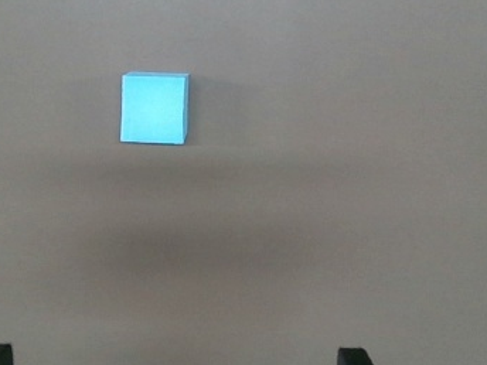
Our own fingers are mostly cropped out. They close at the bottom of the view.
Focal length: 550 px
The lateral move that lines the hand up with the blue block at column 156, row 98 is forty-two millimetres to the left.
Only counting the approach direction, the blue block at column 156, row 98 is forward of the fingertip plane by three hundred fifty millimetres.
